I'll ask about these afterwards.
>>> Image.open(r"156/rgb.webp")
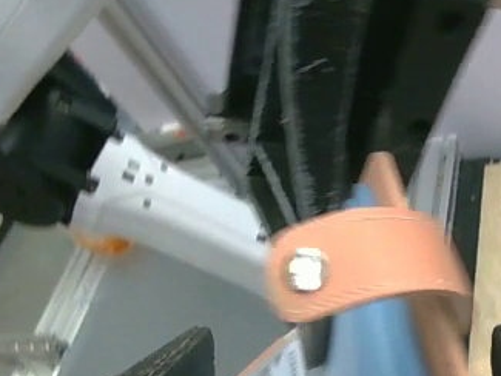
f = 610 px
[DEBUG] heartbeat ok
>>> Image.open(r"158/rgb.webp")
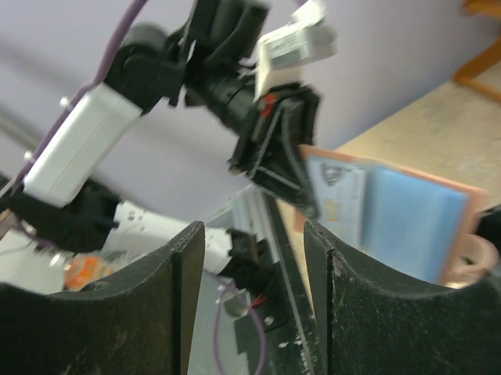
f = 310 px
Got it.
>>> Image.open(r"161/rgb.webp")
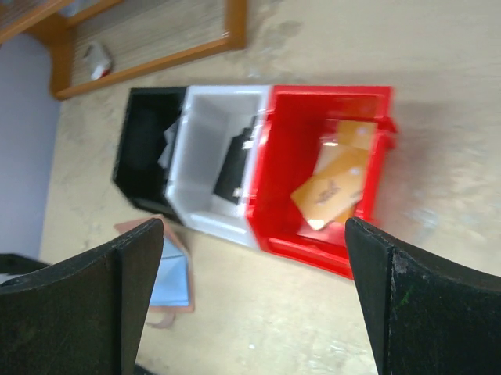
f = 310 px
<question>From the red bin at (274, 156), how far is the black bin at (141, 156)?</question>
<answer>About 246 mm.</answer>
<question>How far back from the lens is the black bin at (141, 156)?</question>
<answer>It's about 477 mm away.</answer>
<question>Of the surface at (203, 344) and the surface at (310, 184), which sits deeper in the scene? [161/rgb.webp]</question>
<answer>The surface at (203, 344) is deeper.</answer>
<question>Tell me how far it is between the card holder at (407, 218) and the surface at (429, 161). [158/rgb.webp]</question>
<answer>The distance is about 418 mm.</answer>
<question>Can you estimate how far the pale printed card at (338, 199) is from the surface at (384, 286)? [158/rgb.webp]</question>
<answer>Around 231 mm, point to point.</answer>
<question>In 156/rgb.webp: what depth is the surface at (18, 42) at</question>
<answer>The depth is 341 mm.</answer>
